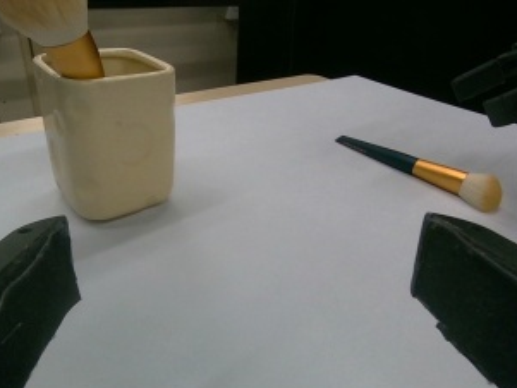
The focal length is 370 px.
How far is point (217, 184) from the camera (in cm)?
34.4
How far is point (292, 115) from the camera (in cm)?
50.8
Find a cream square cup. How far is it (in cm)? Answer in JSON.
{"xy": [109, 114], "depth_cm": 23.7}
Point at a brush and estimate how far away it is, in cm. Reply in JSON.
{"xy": [478, 187], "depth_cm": 33.0}
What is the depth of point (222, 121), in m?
0.477
